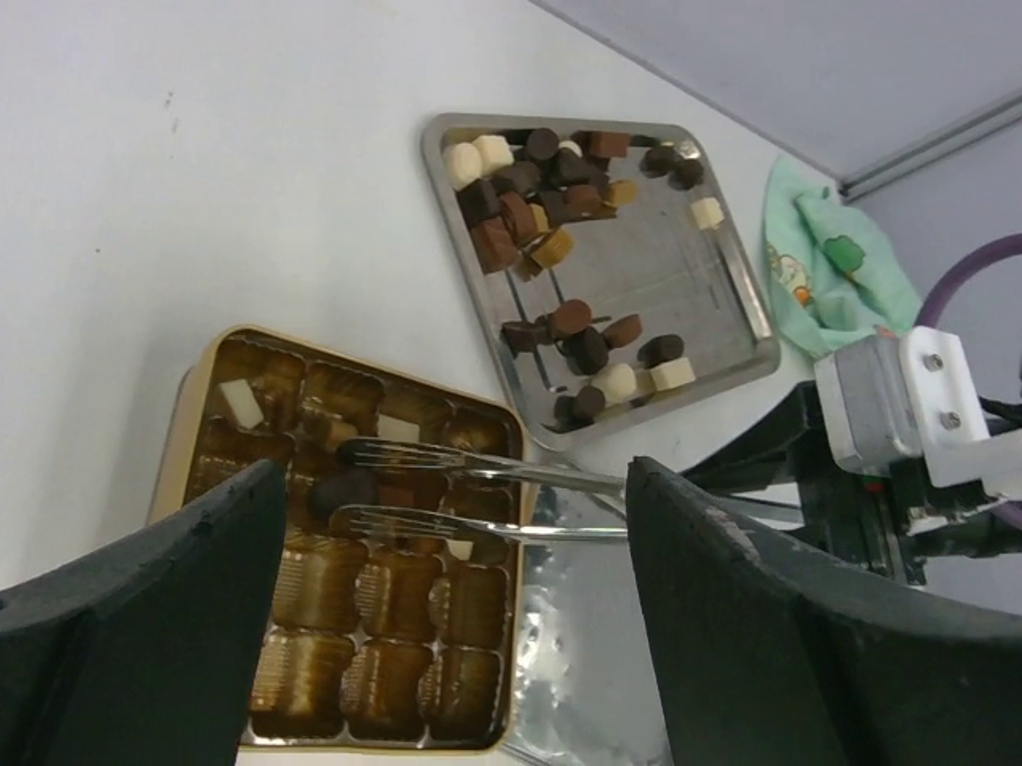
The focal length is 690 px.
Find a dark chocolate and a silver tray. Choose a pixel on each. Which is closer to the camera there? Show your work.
Dark chocolate: at (543, 142), depth ≈ 54.0 cm
Silver tray: at (661, 270), depth ≈ 60.8 cm
Comparison: 54.0 < 60.8
Closer: dark chocolate
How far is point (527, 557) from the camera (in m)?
0.439
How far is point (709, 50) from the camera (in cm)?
70.3
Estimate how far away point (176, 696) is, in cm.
9.0
